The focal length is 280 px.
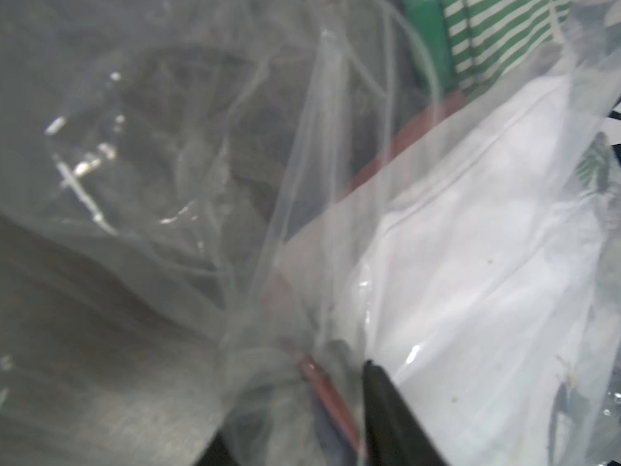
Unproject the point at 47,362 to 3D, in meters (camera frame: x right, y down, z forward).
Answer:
(-0.085, 0.039, 0.088)

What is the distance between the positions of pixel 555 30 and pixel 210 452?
0.847 ft

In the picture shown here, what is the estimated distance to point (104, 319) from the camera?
0.316 feet

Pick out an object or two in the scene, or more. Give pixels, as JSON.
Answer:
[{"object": "reddish strip", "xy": [321, 392]}]

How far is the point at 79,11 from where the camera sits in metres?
0.084

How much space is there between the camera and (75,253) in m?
0.090

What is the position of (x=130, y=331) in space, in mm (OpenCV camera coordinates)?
(-67, 34, 101)

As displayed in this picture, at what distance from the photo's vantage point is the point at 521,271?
115 mm

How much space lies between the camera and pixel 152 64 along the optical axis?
91 millimetres

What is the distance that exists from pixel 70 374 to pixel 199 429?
55 mm

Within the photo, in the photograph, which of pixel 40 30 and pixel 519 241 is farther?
pixel 519 241

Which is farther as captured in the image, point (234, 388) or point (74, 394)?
point (234, 388)

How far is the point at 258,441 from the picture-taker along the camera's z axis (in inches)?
3.30

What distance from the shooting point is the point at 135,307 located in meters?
0.102

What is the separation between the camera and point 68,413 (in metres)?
0.092

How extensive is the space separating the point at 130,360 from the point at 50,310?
0.100 ft

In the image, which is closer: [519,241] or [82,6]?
[82,6]
